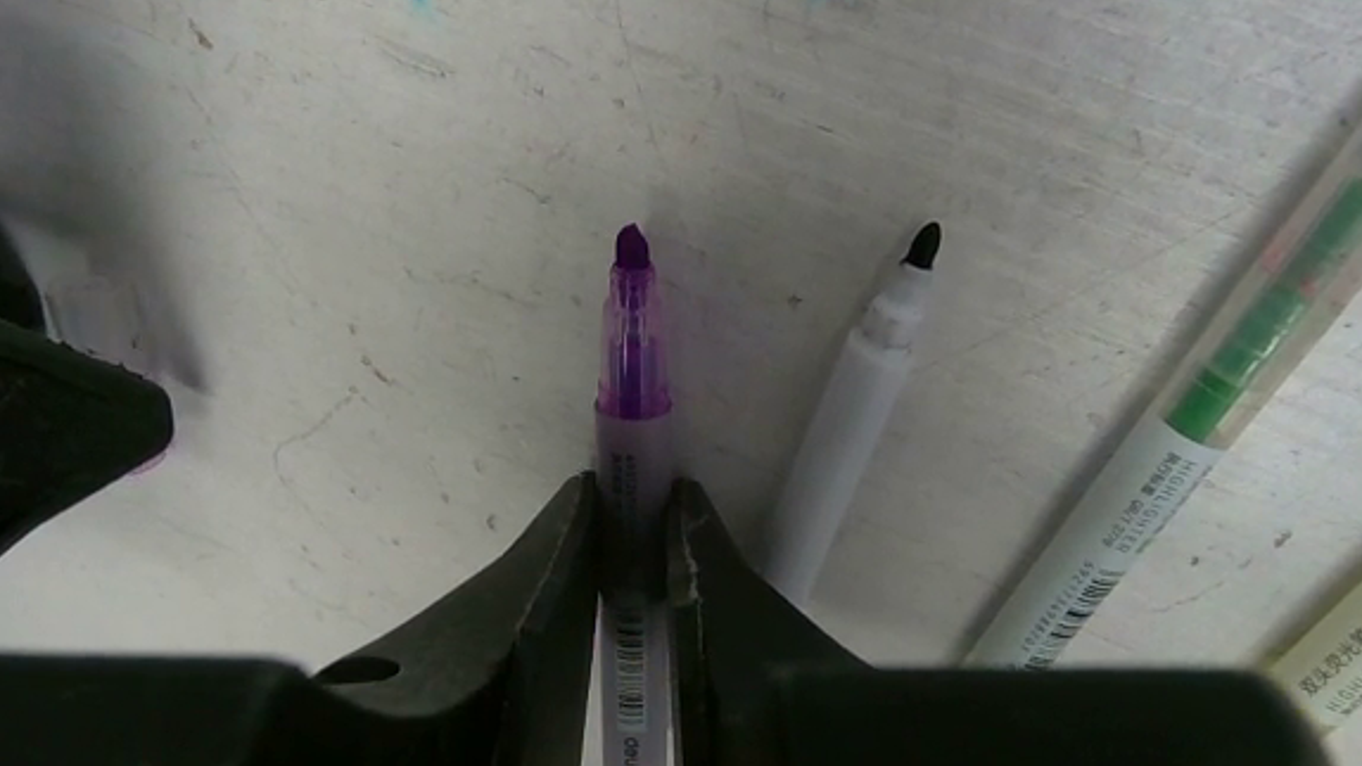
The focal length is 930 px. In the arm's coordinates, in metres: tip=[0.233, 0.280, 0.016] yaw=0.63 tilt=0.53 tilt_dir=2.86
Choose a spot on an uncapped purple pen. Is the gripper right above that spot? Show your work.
Uncapped purple pen: at (627, 390)
Going straight down, the gripper lands at: (635, 503)
Offset right in the picture: about 0.004 m
Offset up in the picture: about 0.027 m
Picture right, in the arm's axes = (cos(yaw), sin(yaw)) = (cos(0.63), sin(0.63)) = (0.808, 0.589)
Picture up, in the arm's axes = (-sin(yaw), cos(yaw)) = (-0.589, 0.808)
Move = offset right * picture right + offset up * picture up = 0.004 * (0.808, 0.589) + 0.027 * (-0.589, 0.808) = (-0.013, 0.024) m
Target = tip + move = (0.233, 0.280) + (-0.013, 0.024) = (0.220, 0.304) m
Distance to move = sqrt((-0.013)^2 + 0.024^2) = 0.027 m
Lined up (within 0.02 m)? 0.027 >= 0.02, so no
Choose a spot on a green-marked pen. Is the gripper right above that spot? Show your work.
Green-marked pen: at (1223, 409)
Going straight down, the gripper lands at: (635, 503)
Offset right in the picture: about 0.076 m
Offset up in the picture: about 0.034 m
Picture right, in the arm's axes = (cos(yaw), sin(yaw)) = (cos(0.63), sin(0.63)) = (0.808, 0.589)
Picture up, in the arm's axes = (-sin(yaw), cos(yaw)) = (-0.589, 0.808)
Move = offset right * picture right + offset up * picture up = 0.076 * (0.808, 0.589) + 0.034 * (-0.589, 0.808) = (0.041, 0.072) m
Target = tip + move = (0.233, 0.280) + (0.041, 0.072) = (0.274, 0.352) m
Distance to move = sqrt(0.041^2 + 0.072^2) = 0.083 m
Lined up (within 0.02 m)? 0.083 >= 0.02, so no
